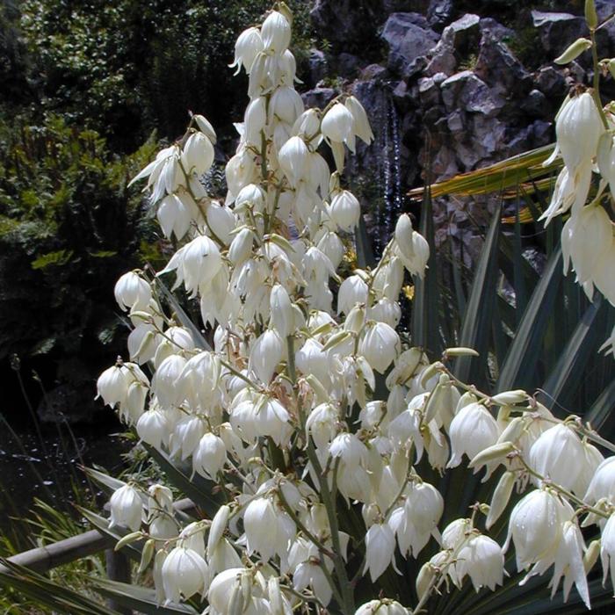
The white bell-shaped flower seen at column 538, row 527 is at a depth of 85.1 centimeters.
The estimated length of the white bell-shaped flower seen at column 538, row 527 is 5.5 centimeters.
